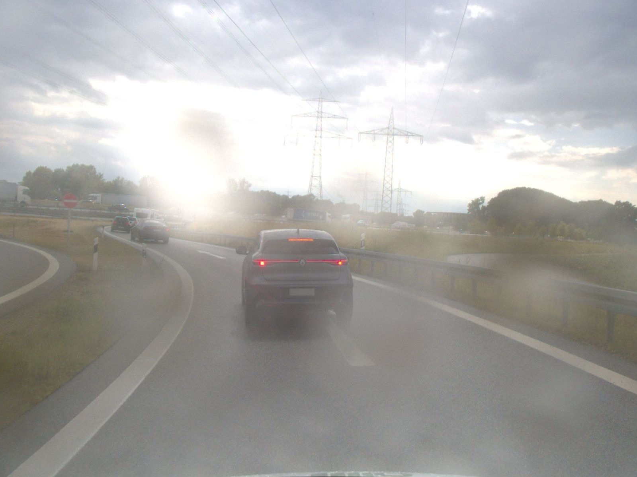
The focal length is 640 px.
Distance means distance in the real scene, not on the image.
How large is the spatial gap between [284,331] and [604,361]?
433 cm

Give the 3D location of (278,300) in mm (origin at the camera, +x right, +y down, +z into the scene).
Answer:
(-599, 877, 9544)

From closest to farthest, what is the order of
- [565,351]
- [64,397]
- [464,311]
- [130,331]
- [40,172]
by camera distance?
[64,397], [565,351], [130,331], [464,311], [40,172]

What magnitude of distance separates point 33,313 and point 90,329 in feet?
9.09

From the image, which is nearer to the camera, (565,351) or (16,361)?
(16,361)

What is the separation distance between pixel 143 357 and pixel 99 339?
4.45 ft

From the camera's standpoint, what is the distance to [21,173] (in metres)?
32.9

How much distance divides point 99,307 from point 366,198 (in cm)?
1314

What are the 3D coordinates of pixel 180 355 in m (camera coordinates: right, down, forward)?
(-1.72, 1.39, 8.04)

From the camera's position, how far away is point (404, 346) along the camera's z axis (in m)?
8.46

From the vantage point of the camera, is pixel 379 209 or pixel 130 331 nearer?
pixel 130 331

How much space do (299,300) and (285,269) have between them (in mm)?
498

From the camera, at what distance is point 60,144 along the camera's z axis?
1339 inches

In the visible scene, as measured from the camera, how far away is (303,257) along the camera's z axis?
9564 mm

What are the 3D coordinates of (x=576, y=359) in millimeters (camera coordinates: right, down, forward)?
(3059, 1378, 7595)

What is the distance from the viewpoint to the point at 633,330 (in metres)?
10.0

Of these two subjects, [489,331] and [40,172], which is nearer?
[489,331]

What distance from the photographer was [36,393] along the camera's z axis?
253 inches

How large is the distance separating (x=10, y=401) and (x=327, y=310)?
4.65m

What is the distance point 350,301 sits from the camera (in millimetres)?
9640

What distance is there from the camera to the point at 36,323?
10.3m

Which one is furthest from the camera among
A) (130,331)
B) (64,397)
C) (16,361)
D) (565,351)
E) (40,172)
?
(40,172)

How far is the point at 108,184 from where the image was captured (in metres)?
34.8
